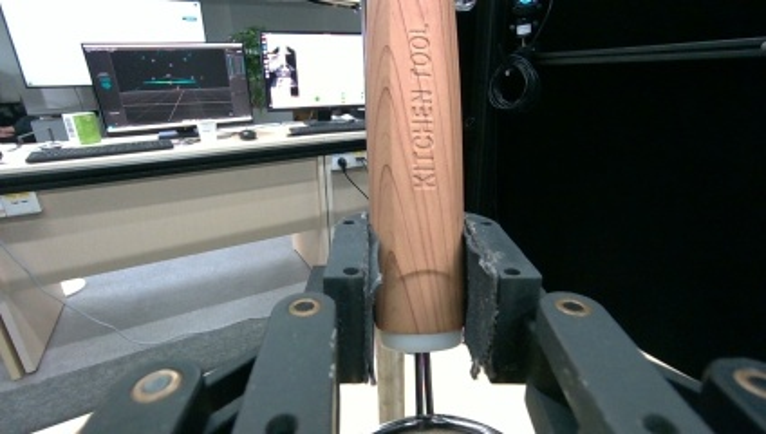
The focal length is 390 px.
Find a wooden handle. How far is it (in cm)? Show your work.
Pixel: (411, 31)
Edge pixels: (369, 169), (462, 166)
Size in the image = √((462 - 369)² + (169 - 166)²) = 93 px
Actual size ≈ 2.3 cm
Depth = focal length × actual size / size in the image = 390 × 2.3 / 93 = 9.6 cm
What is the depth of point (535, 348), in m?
0.074
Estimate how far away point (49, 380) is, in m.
1.351
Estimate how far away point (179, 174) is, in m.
1.421
